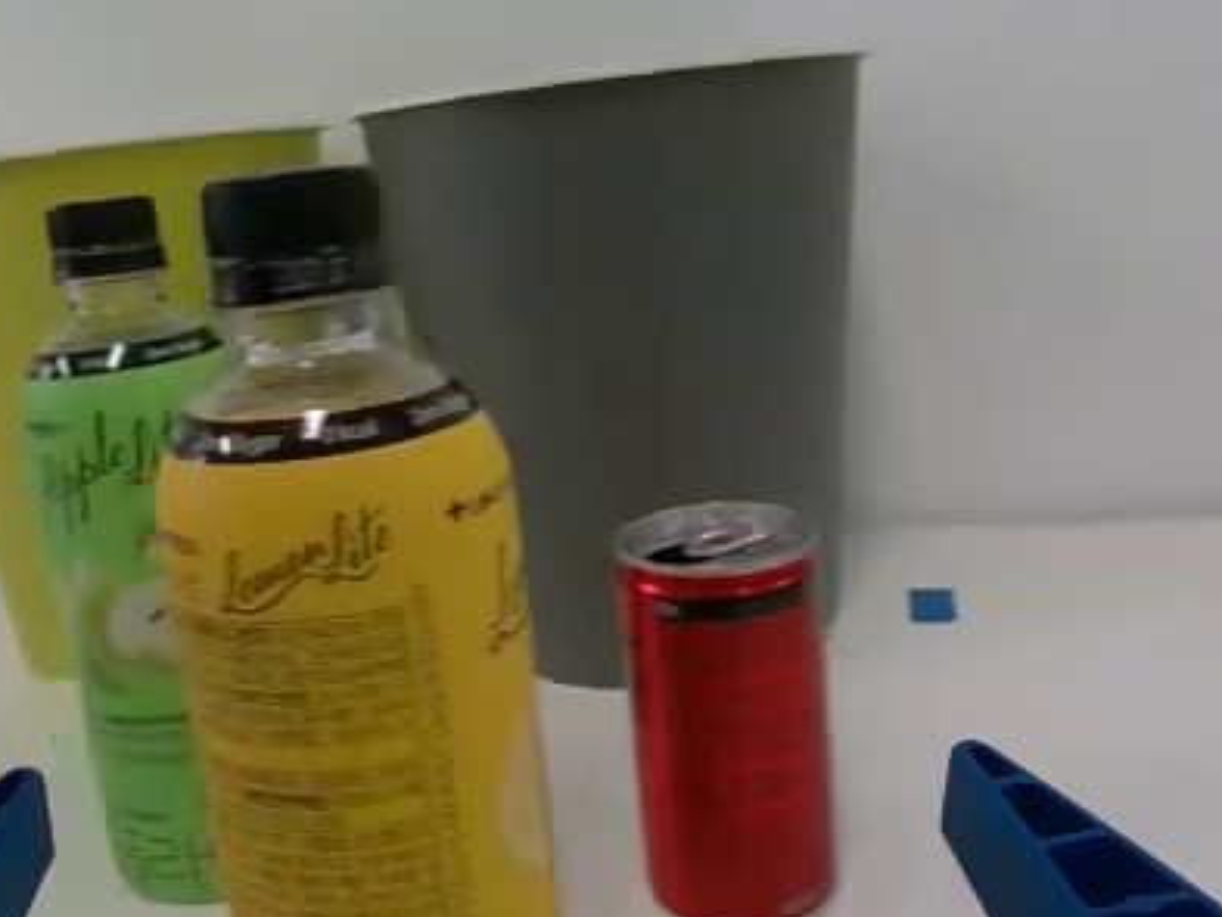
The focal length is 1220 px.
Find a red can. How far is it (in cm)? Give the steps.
Pixel: (729, 713)
Opposite edges: (632, 728), (824, 712)
Size in pixels = √((824 − 632)² + (728 − 712)²) = 193 px
Actual size ≈ 4.9 cm
Depth = focal length × actual size ÷ size in pixels = 1220 × 4.9 ÷ 193 = 31.0 cm
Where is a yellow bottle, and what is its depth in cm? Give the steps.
Pixel: (374, 747)
Opposite edges: (204, 762), (535, 704)
Size in pixels = √((535 − 204)² + (762 − 704)²) = 336 px
Actual size ≈ 5.9 cm
Depth = focal length × actual size ÷ size in pixels = 1220 × 5.9 ÷ 336 = 21.4 cm
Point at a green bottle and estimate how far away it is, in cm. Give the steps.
Pixel: (125, 542)
Opposite edges: (119, 871), (123, 200)
Size in pixels = √((123 − 119)² + (871 − 200)²) = 671 px
Actual size ≈ 20.0 cm
Depth = focal length × actual size ÷ size in pixels = 1220 × 20.0 ÷ 671 = 36.4 cm
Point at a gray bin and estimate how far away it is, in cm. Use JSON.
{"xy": [657, 315], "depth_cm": 42.9}
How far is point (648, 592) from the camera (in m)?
0.304
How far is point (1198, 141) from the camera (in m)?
0.544
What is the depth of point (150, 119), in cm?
64.1
